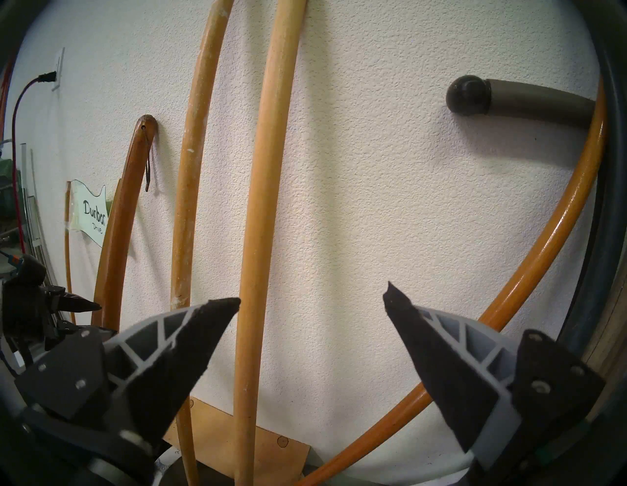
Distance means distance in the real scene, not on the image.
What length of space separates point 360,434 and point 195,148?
0.573 m

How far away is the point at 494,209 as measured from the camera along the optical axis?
24.4cm

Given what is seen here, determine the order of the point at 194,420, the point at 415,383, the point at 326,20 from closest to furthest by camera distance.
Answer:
1. the point at 326,20
2. the point at 415,383
3. the point at 194,420

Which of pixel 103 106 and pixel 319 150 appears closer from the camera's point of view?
pixel 319 150

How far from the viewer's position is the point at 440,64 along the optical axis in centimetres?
21.7

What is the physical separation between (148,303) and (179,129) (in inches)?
15.64

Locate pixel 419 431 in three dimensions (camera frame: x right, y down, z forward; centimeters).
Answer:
(20.4, 35.9, 38.0)

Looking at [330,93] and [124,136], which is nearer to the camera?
[330,93]

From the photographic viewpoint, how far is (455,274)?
28.0 cm

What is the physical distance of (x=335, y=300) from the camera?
1.134 feet

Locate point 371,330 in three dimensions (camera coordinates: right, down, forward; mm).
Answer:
(90, 135, 343)

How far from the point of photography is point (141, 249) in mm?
456

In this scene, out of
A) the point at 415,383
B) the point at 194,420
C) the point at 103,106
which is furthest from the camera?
the point at 194,420

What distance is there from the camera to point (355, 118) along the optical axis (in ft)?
0.863

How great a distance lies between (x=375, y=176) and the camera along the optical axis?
27.6cm

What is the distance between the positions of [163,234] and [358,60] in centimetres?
41.4

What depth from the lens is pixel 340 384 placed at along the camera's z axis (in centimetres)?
39.7

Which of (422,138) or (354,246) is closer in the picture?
(422,138)

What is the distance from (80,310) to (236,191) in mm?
323

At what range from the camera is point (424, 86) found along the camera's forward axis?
23.0 cm

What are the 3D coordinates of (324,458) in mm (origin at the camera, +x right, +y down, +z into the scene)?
(35, 537, 501)

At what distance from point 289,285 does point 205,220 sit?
17.0 cm

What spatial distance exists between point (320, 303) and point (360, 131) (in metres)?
0.240
